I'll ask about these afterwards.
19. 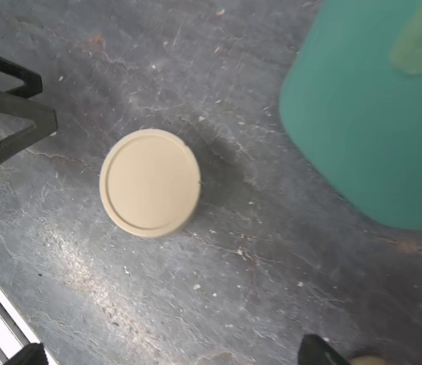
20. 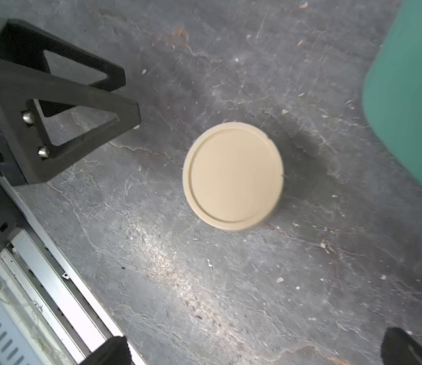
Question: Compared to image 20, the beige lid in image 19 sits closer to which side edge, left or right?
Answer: left

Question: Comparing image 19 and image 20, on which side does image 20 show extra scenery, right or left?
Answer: left

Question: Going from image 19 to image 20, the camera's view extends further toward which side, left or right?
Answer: left

